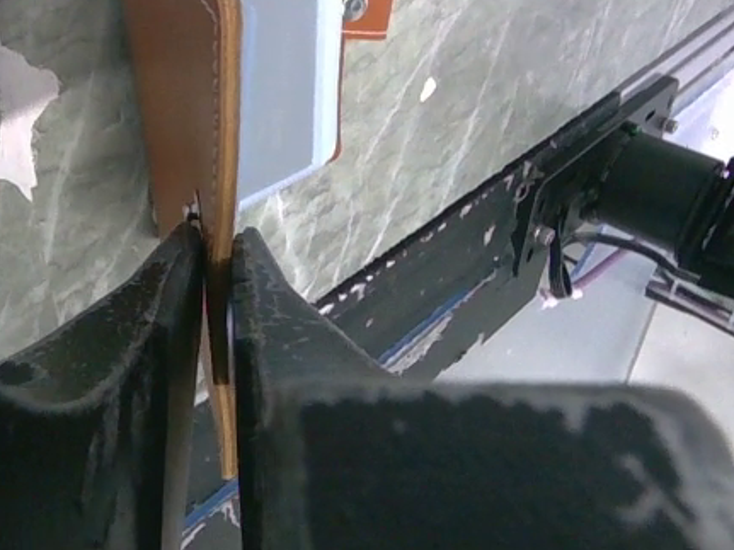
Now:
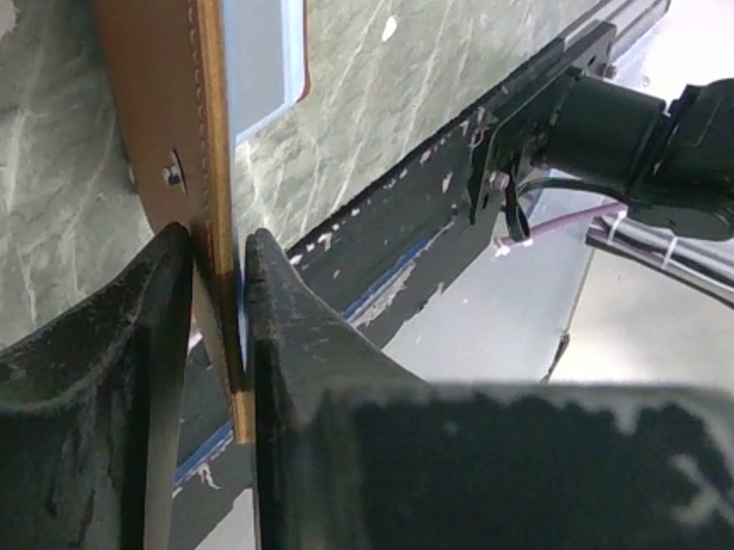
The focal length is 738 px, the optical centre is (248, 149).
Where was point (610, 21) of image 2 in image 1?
[672, 74]
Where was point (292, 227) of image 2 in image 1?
[323, 277]
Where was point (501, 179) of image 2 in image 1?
[546, 234]
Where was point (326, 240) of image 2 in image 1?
[359, 291]
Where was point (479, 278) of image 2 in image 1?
[524, 329]
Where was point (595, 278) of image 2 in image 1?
[656, 333]
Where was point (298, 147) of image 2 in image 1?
[332, 202]
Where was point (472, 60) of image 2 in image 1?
[517, 116]
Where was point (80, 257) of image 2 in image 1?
hidden
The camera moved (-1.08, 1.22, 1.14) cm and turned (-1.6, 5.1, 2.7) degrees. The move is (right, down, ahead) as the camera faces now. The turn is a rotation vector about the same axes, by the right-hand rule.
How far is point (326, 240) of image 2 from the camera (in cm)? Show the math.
Match in image 1: (359, 291)
Lens distortion: small
With the camera's turn undone = (359, 291) rotated by (1.6, -5.1, -2.7) degrees = (298, 265)
Disparity in x = 298 − 326 = -28 px
Pixels from centre = 298 − 248 = 50 px
Depth = (focal length × move right − pixels from centre × move ahead) / disparity = (738 × (-1.08) − 50 × 1.14) / (-28) = (-797.04 − 57) / (-28) = -854.04 / (-28) = 30.5 cm
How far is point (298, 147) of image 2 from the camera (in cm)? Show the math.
Match in image 1: (332, 202)
Lens distortion: small
With the camera's turn undone = (332, 202) rotated by (1.6, -5.1, -2.7) degrees = (268, 179)
Disparity in y = 179 − 147 = 32 px
Pixels from centre = 179 − 149 = 30 px
Depth = (focal length × move down − pixels from centre × move ahead) / disparity = (738 × 1.22 − 30 × 1.14) / 32 = (900.36 − 34.2) / 32 = 866.16 / 32 = 27.1 cm
